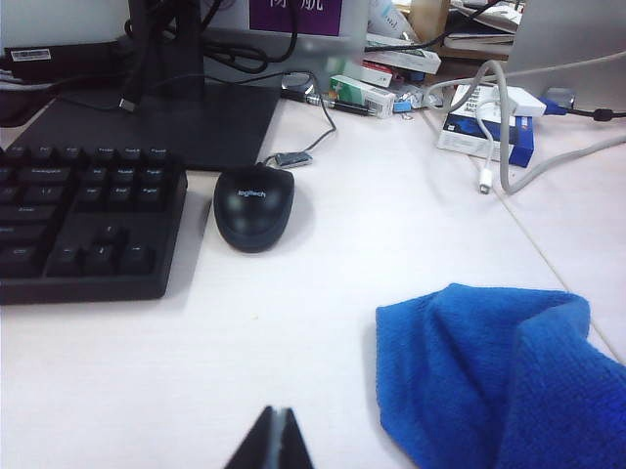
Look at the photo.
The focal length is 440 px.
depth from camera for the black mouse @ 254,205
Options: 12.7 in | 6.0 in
12.7 in
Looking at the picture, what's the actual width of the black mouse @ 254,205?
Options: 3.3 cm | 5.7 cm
5.7 cm
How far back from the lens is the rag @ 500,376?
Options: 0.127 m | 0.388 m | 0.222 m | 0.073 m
0.222 m
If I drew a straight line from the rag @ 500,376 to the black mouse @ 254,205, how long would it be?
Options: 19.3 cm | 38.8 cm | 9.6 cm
19.3 cm
